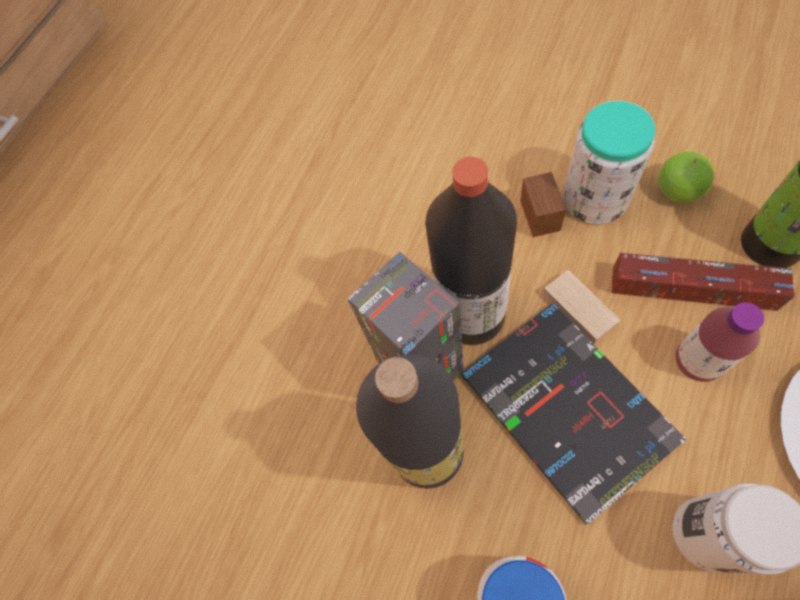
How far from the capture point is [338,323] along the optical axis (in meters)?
0.787

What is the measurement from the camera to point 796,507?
1.654ft

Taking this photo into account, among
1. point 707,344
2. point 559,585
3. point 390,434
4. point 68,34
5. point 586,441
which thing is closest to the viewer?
point 390,434

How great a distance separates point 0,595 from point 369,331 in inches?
21.85

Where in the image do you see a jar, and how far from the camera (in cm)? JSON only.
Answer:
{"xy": [740, 530], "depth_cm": 50.2}

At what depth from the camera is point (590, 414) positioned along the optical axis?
0.686m

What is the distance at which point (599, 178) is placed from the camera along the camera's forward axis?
708mm

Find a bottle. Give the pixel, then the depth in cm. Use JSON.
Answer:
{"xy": [473, 248], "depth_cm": 53.2}

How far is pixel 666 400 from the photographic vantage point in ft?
2.283

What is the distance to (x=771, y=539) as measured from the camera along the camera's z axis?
497 millimetres

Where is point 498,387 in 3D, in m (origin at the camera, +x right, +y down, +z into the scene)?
(0.120, 0.107, 0.712)

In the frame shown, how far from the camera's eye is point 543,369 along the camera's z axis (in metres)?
0.714

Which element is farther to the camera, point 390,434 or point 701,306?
point 701,306

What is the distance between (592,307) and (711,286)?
0.456 ft

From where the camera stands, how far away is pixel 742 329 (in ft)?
1.914

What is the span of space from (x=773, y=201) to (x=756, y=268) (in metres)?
0.080

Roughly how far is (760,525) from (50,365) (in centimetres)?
86.2

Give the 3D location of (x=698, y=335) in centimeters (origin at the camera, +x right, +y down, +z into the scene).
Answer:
(32.8, 3.9, 64.1)

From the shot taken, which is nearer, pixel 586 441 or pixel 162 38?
pixel 586 441
